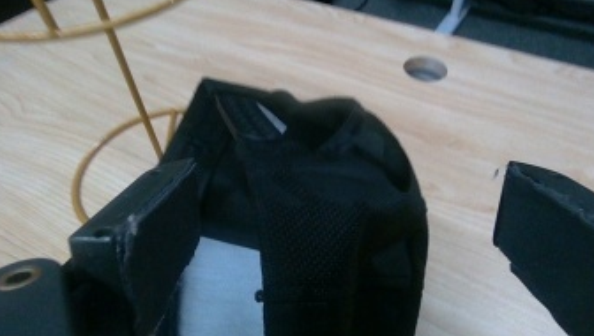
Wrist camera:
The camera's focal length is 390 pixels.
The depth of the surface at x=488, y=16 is 169 centimeters.
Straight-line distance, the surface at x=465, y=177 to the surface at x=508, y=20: 169 centimeters.
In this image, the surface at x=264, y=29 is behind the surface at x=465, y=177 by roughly 18 centimeters.
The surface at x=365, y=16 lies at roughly 52 centimeters from the camera.
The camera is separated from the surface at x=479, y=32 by 161 centimeters.
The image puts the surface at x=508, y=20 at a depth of 166 centimeters.
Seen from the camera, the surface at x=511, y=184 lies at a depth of 9 centimeters.
